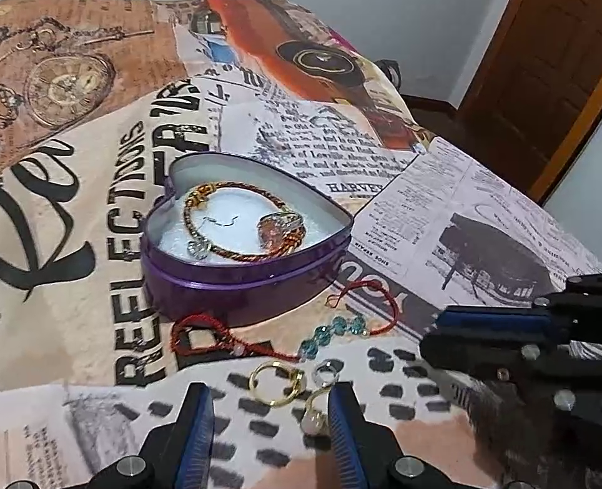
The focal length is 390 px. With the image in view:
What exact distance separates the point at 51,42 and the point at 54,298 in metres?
0.471

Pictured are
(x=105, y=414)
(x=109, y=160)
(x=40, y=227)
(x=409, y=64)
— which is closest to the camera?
(x=105, y=414)

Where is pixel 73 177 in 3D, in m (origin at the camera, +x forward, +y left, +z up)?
(0.239, 0.161, 0.053)

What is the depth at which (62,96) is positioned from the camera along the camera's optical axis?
0.406 m

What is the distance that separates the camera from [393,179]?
0.299m

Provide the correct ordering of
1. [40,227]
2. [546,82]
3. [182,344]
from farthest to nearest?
[546,82] > [40,227] > [182,344]

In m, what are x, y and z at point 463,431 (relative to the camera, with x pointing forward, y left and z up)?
(0.132, -0.067, -0.072)

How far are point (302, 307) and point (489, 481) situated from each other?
115 mm

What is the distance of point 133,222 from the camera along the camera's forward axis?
205 millimetres

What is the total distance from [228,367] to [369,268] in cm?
10.6

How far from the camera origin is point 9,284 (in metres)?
0.168

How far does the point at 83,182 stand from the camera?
0.238m

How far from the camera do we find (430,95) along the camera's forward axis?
6.812 feet

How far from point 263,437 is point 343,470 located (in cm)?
4.4

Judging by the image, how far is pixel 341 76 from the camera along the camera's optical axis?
627 mm

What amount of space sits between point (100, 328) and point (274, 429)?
93mm

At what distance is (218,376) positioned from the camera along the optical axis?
0.452ft

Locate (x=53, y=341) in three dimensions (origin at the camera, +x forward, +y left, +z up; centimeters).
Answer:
(14.5, 11.3, -4.1)

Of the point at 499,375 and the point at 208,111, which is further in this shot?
the point at 208,111

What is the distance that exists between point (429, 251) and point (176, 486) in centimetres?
20.7

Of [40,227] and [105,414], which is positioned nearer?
[105,414]

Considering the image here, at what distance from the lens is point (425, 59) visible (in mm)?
1850

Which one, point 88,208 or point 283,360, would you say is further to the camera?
point 88,208
